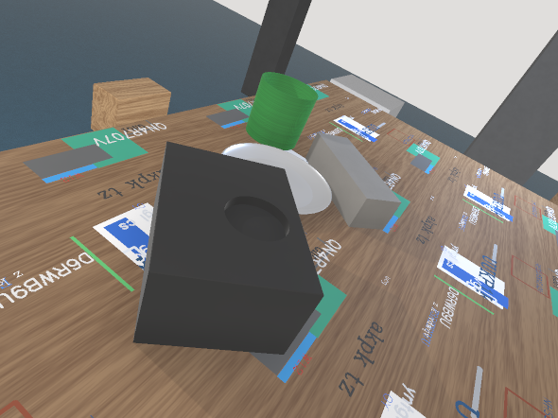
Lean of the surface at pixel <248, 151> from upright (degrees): 67
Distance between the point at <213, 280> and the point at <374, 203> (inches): 10.5
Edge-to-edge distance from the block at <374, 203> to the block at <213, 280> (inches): 4.6
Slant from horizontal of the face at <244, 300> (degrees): 90
